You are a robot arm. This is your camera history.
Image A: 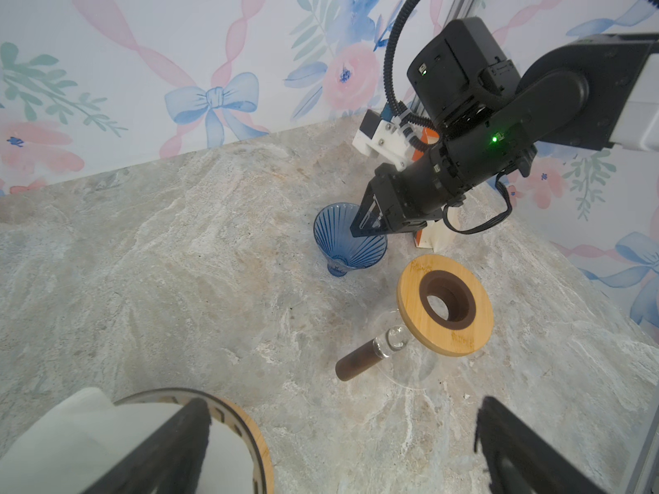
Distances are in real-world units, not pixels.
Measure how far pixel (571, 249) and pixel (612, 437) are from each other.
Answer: Roughly 337 mm
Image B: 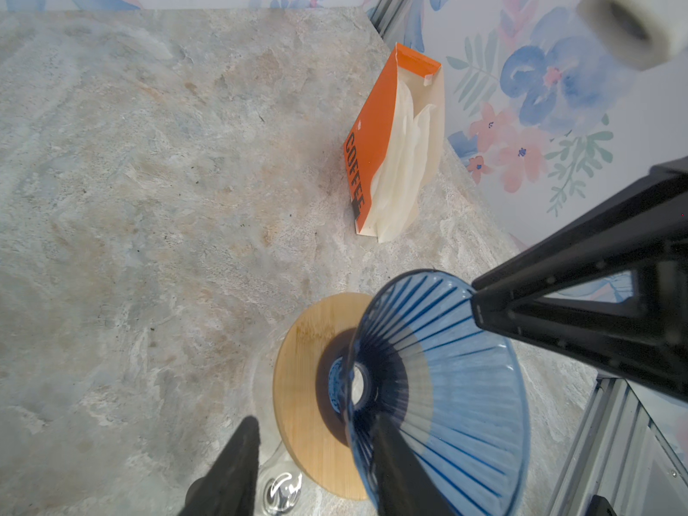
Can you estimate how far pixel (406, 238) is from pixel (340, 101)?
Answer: Roughly 208 mm
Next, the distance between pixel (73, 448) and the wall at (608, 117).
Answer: Roughly 661 mm
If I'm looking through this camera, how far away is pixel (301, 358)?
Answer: Roughly 152 mm
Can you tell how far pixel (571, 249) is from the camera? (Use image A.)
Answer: Roughly 552 mm
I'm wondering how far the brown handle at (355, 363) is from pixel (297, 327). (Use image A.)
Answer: Roughly 100 mm
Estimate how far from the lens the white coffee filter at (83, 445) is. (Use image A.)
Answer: Roughly 124 mm
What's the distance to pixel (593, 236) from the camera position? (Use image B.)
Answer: Roughly 125 mm
